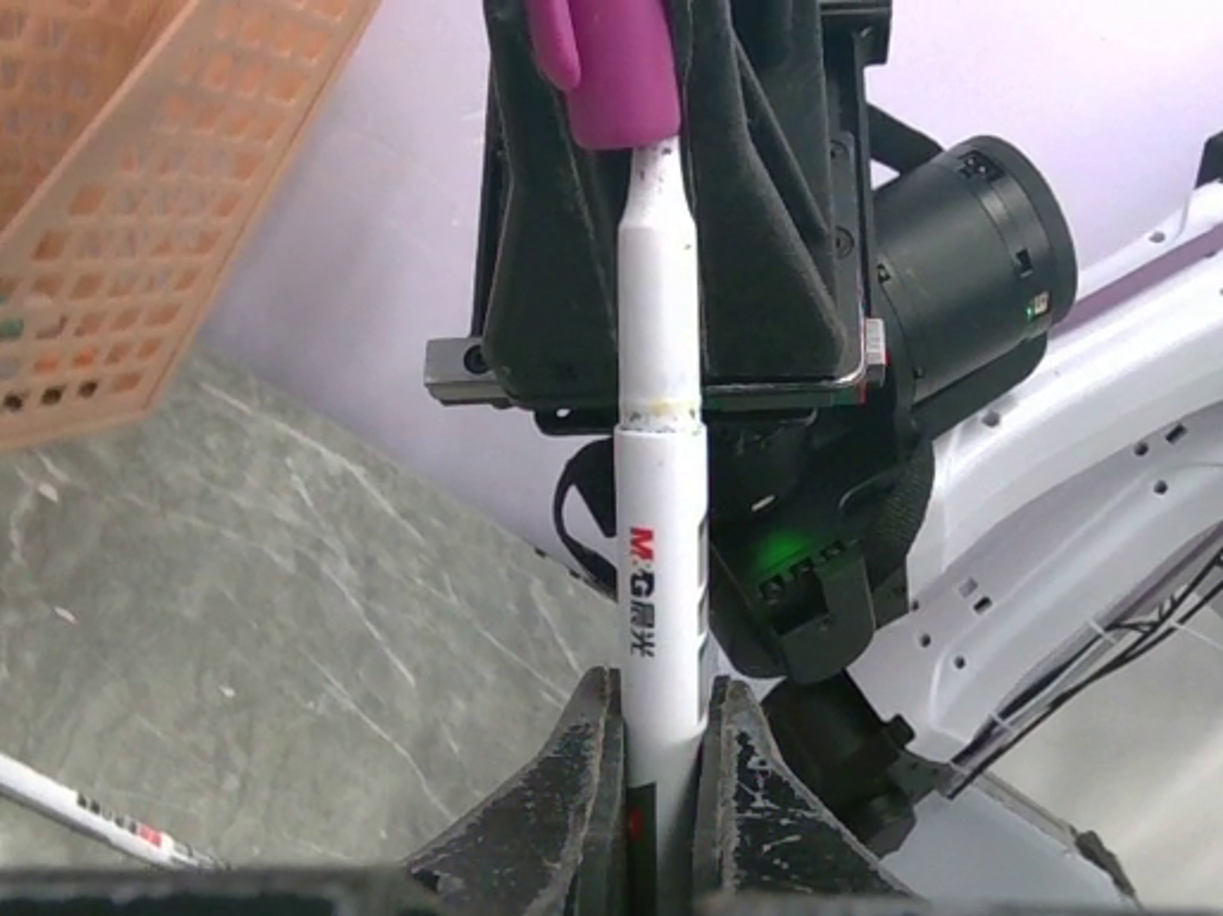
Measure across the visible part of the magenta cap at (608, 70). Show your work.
True span ≈ 1.2 cm
Edge pixels: (549, 79), (671, 61)
Span in the image = sqrt((671 - 549)^2 + (79 - 61)^2) = 123 px
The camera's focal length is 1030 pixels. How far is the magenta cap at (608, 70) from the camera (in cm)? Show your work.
Depth = focal length * true span / span in the image = 1030 * 1.2 / 123 = 10.0 cm
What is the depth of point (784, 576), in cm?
29.5
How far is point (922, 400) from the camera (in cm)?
28.7
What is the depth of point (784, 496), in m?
0.29
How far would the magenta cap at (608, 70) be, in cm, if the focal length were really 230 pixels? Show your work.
Depth = focal length * true span / span in the image = 230 * 1.2 / 123 = 2.2 cm
